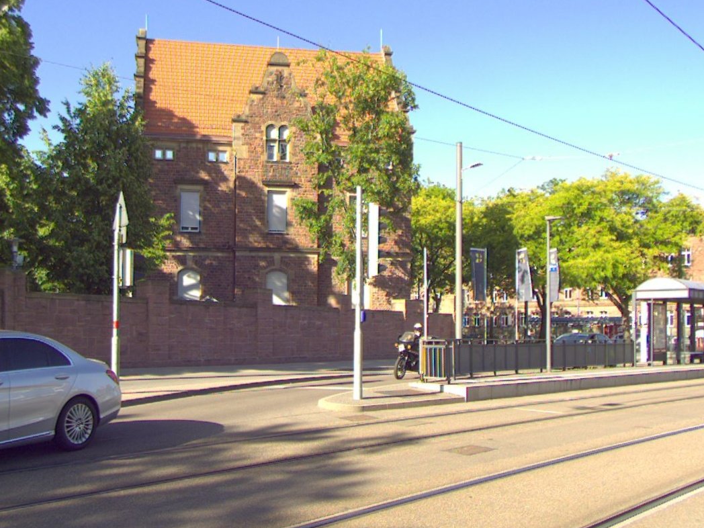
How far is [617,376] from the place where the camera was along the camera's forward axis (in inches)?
778

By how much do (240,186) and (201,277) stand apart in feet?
19.2

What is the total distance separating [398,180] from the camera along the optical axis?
120 feet

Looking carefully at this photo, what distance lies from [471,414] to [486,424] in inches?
46.8

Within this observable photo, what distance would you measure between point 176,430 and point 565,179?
47.5m

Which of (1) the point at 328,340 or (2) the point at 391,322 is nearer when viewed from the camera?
(1) the point at 328,340

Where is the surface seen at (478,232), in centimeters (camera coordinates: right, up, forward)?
(1098, 266, 6162)

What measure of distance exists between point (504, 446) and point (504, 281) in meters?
56.8

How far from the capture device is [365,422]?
10.3 meters

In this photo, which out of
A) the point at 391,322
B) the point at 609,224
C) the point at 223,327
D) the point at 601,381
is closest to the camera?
the point at 601,381

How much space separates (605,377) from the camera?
1926 cm

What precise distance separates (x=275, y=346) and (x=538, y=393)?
11.7m

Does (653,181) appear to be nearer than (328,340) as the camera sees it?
No

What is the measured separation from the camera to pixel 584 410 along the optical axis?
12442 millimetres

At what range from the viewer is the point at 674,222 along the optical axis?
2030 inches

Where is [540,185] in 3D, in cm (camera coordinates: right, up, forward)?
(1563, 626, 5983)

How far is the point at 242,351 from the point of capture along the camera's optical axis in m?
23.4

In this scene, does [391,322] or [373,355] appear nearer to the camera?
[373,355]

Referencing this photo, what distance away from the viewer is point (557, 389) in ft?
54.9

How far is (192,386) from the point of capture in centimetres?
1453

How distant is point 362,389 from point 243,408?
2.96 metres

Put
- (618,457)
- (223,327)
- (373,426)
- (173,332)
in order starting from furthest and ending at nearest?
(223,327)
(173,332)
(373,426)
(618,457)

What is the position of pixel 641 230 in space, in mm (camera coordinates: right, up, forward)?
(20507, 2169, 51839)
